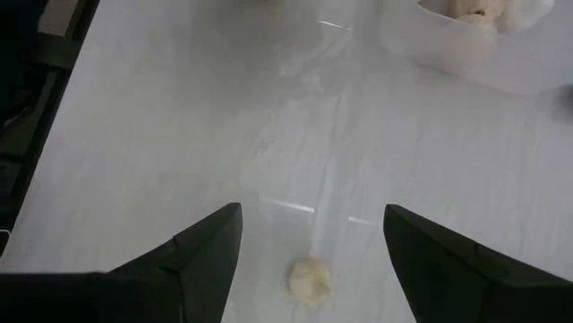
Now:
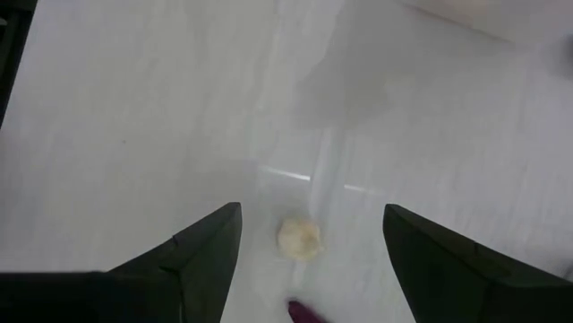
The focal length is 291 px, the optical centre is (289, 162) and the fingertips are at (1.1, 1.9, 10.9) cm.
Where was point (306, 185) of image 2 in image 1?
[310, 218]
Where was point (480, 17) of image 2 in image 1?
[479, 70]
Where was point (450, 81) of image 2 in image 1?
[453, 126]
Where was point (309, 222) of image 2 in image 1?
[319, 266]
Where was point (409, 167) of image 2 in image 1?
[413, 203]
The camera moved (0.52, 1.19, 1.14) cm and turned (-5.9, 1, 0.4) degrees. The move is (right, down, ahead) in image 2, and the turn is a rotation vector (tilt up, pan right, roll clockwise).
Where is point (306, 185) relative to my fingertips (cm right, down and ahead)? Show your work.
Same point in image 1: (310, 218)
Lens distortion: small
Corrected for the turn = (310, 218) rotated by (5.9, -1, -0.4) degrees = (305, 187)
Disparity in y = 187 - 185 = 2 px, too small to triangulate
Depth ≈ 23.4 cm
Right of the camera = (x - centre x) · depth / focal length = (306 - 289) · 23.4 / 291 = 1.4 cm
Down from the camera = (y - centre y) · depth / focal length = (185 - 162) · 23.4 / 291 = 1.8 cm
Offset = (right, down, depth) - fingertips = (1.4, 1.8, 23.4) - (1.1, 1.9, 10.9) = (0.3, -0.1, 12.5) cm
Between the fingers? no
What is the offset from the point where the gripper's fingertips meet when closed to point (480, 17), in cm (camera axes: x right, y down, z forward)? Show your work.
Same point in image 1: (479, 70)
Lens distortion: small
Corrected for the turn = (479, 70) rotated by (5.9, -1, -0.4) degrees = (478, 36)
Disparity in y = 36 - 17 = 19 px
Pixels from centre = 36 - 162 = -126 px
Depth = (focal length · move down - pixels from centre · move ahead) / disparity = (291 · 1.19 - (-126) · 1.14) / 19 = (346.29 - (-143.64)) / 19 = 489.93 / 19 = 25.8 cm
Right of the camera ≈ 17.1 cm
Down from the camera ≈ -13.0 cm
Offset = (right, down, depth) - fingertips = (17.1, -13.0, 25.8) - (1.1, 1.9, 10.9) = (16.0, -14.9, 14.9) cm
Between the fingers? no
